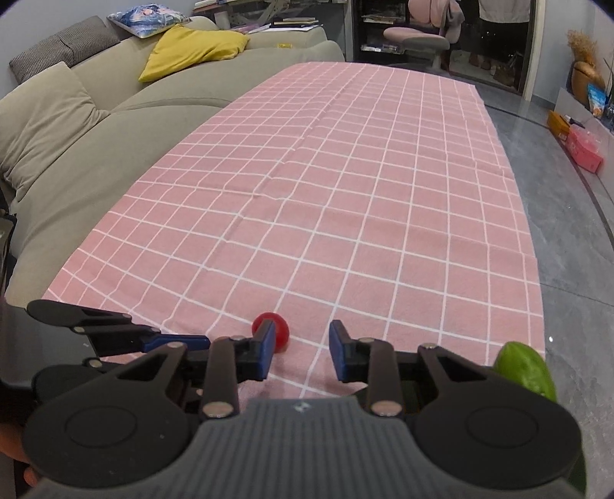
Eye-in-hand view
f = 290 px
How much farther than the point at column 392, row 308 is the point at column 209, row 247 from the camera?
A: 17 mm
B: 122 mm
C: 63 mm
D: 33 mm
C
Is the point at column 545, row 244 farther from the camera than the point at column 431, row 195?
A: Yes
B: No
A
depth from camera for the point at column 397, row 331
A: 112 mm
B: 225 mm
B
